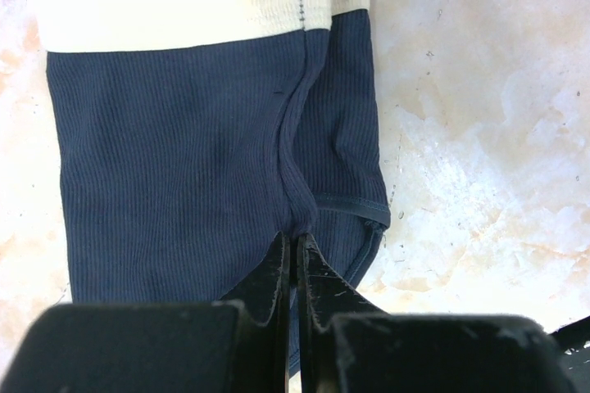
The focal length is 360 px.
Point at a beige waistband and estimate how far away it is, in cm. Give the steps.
Position in the image: (83, 24)
Opposite edges: (38, 26), (329, 26)
Apparent span = 329 − 38 = 291 px
Real span ≈ 14.0 cm
Distance from the camera = focal length × real span / apparent span = 360 × 14.0 / 291 = 17.3 cm
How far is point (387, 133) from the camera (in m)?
0.173
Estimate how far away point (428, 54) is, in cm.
16.6
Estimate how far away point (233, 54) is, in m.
0.163
